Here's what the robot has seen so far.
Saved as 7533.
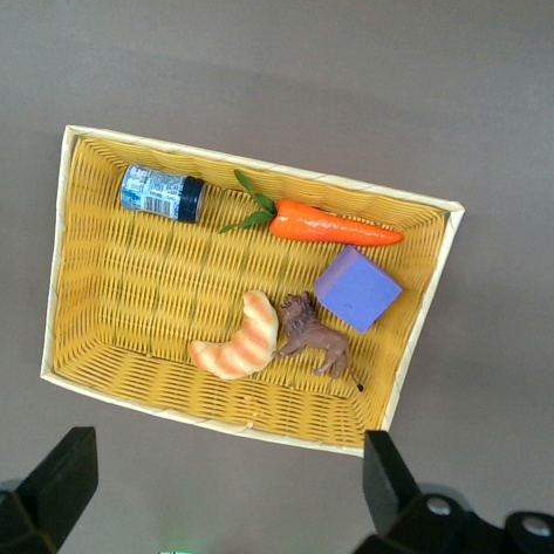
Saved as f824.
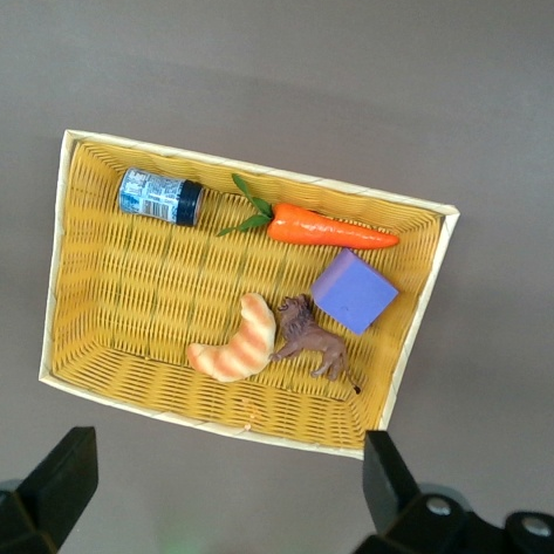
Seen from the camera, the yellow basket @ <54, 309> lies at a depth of 19.0 in.
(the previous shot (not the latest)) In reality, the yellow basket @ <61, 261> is 15.0 in wide.
